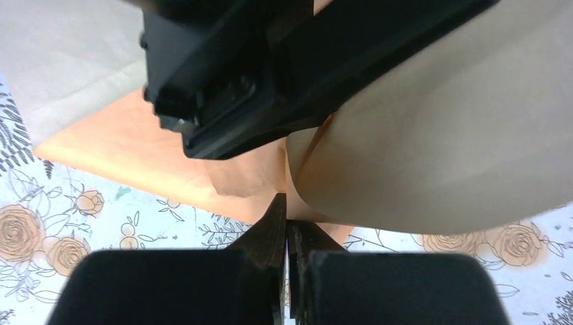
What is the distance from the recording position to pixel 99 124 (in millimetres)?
187

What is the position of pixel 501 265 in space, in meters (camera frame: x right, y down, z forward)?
(0.133, 0.063, 0.181)

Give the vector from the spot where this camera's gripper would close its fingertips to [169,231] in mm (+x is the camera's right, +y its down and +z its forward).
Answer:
(-78, 25, 42)

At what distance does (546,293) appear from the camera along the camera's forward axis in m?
0.180

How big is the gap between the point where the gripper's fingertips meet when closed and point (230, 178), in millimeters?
41

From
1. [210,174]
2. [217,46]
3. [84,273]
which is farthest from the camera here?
[210,174]

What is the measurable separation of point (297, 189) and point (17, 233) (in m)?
0.199

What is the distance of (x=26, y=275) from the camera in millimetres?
196

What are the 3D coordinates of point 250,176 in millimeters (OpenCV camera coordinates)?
(-22, 6, 163)

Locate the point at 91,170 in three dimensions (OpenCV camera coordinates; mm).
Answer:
(-128, 3, 187)

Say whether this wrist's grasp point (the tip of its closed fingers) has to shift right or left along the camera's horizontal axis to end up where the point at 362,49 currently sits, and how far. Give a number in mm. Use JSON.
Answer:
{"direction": "right", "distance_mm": 17}

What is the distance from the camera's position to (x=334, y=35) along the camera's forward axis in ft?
0.231

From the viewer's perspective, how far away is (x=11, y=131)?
0.644ft

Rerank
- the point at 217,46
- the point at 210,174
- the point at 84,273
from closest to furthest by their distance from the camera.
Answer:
the point at 84,273 → the point at 217,46 → the point at 210,174

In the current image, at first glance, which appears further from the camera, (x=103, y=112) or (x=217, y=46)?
(x=103, y=112)

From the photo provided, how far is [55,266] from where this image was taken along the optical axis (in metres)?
0.195

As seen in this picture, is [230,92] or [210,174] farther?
[210,174]

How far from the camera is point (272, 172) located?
155 mm

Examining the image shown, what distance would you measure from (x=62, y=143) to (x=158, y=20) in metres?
0.150

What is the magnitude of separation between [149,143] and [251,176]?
0.243 ft

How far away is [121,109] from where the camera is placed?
19.0 centimetres

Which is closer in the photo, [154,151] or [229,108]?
[229,108]

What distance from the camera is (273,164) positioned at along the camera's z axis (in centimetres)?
15.2

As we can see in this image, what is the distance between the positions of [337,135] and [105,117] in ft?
0.494

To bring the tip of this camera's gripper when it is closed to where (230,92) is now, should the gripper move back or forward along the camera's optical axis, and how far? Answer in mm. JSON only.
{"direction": "back", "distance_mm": 64}

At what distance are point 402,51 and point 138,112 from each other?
17.5cm
